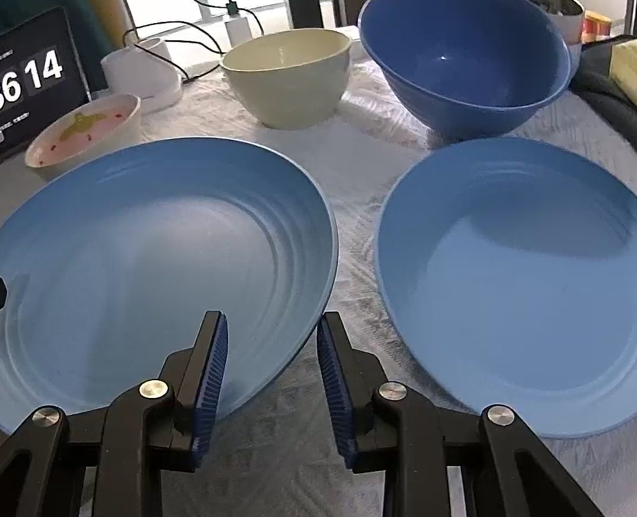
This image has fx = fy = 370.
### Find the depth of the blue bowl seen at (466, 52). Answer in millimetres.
roughly 267mm

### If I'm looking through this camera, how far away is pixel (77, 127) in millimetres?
roughly 291mm

